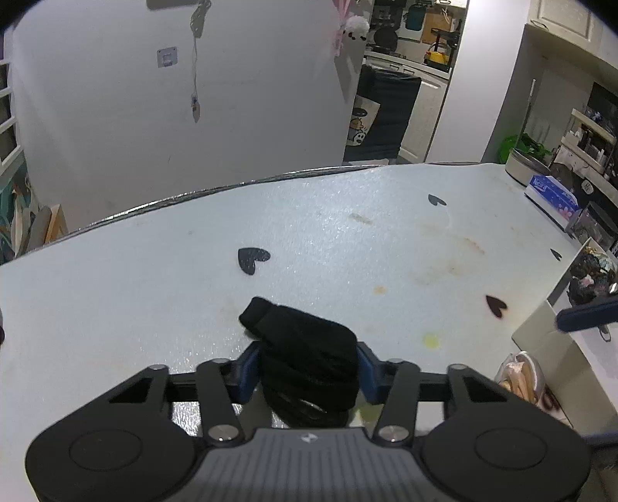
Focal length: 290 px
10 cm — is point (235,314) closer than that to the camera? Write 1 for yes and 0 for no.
0

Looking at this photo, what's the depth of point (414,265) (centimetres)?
24.8 cm

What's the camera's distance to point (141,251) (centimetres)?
21.8 cm

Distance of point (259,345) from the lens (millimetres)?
144 mm

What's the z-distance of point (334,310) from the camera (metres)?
0.204 m

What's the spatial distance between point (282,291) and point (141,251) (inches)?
5.1 in

